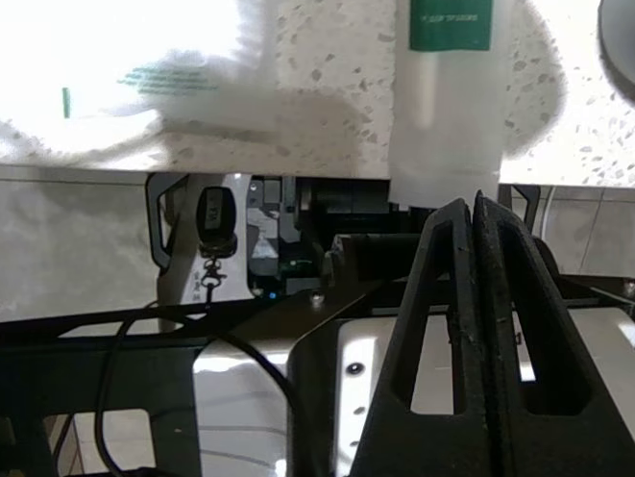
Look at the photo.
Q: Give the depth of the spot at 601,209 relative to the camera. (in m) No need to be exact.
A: Approximately 1.28 metres.
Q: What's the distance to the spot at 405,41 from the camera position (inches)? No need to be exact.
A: Approximately 8 inches.
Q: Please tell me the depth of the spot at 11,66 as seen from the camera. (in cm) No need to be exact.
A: Approximately 21 centimetres.
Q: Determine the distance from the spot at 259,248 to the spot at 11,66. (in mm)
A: Approximately 797 millimetres.
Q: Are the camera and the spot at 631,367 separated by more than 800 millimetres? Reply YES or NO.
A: NO.
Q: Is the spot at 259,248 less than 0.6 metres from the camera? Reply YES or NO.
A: NO.
